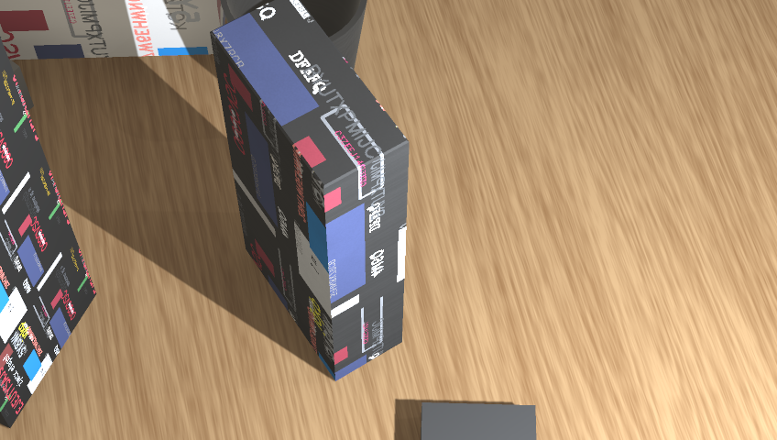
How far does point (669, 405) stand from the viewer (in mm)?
694

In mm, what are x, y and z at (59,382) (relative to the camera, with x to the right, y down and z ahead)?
(-158, 78, 698)

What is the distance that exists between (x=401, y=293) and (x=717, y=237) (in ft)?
0.592

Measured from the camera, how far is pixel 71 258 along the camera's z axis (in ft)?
2.216

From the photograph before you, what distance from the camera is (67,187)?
29.57 inches

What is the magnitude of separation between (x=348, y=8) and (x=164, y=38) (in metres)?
0.107

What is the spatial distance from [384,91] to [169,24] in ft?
0.390

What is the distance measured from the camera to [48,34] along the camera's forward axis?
77.1 cm

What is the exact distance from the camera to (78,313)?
70.8cm

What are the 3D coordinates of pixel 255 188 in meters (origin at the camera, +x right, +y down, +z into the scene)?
(-0.059, -0.014, 0.644)

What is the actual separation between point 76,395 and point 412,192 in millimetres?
196

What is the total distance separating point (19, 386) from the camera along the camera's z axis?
2.220 feet

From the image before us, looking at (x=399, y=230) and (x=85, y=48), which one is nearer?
(x=399, y=230)

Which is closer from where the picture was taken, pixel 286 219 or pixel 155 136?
pixel 286 219

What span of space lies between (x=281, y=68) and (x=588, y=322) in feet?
0.760

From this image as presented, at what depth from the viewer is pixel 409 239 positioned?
2.420 ft

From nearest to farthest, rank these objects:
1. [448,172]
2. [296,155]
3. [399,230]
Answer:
[296,155], [399,230], [448,172]

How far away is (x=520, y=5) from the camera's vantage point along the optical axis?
0.811 meters

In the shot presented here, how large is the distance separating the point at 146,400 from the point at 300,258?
120 mm

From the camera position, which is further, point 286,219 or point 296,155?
point 286,219

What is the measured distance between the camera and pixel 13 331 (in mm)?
646

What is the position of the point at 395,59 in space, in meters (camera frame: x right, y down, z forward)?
(0.004, -0.087, 0.792)

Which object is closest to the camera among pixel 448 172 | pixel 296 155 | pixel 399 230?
pixel 296 155
